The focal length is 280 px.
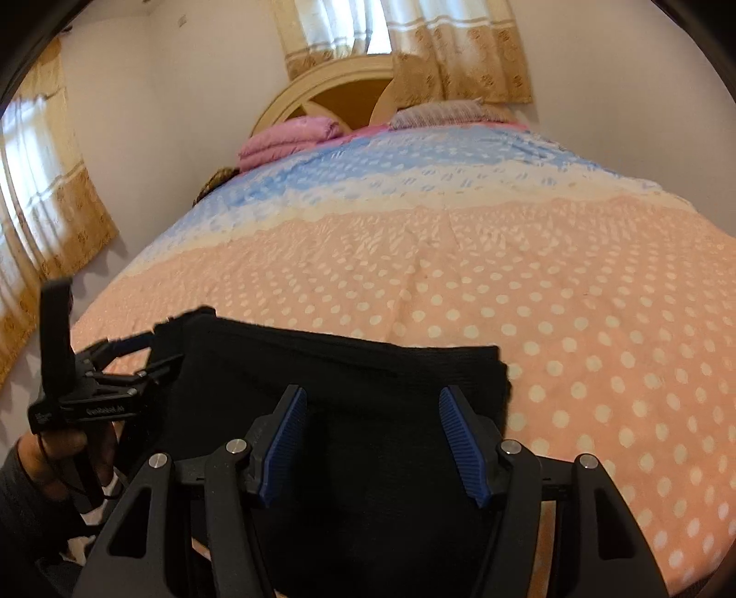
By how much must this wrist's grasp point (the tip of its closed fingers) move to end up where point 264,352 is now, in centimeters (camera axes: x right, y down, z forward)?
(-5.9, -1.7, 1.8)

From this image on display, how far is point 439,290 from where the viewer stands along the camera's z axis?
7.98 inches

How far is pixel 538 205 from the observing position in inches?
11.78

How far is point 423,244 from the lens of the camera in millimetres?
267

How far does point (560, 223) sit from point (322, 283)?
0.857ft

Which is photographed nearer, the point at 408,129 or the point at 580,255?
the point at 580,255

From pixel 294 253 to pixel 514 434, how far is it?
0.310 metres

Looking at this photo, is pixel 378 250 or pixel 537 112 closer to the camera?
pixel 378 250

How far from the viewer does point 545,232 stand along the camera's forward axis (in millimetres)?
238

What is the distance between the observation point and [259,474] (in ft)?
0.204

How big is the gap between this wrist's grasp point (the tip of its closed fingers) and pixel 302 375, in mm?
35

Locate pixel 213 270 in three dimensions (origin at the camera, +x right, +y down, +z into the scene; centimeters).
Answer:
(-25.2, -7.4, 40.1)

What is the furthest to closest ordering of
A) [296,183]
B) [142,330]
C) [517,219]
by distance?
[296,183], [142,330], [517,219]

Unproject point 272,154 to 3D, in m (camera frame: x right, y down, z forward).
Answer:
(-0.528, -0.867, 1.275)

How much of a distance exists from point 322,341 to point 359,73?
5.978ft

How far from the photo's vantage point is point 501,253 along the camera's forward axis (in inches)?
8.82

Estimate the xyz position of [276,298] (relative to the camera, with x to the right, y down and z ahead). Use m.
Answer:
(-0.090, -0.017, 0.260)

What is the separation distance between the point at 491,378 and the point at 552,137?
197.9 centimetres

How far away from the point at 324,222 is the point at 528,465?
399 mm

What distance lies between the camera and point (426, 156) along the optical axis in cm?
61.3

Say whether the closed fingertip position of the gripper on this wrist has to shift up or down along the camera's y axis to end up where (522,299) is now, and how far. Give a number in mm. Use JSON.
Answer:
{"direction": "up", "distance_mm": 48}

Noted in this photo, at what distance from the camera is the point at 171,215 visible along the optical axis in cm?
162.9

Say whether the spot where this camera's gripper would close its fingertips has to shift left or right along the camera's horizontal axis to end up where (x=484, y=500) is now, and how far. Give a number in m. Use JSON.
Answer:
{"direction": "right", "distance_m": 0.027}

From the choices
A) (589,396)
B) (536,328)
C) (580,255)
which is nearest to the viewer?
(589,396)

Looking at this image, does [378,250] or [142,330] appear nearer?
[378,250]

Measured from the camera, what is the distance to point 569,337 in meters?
0.137

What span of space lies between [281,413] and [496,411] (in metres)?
0.096
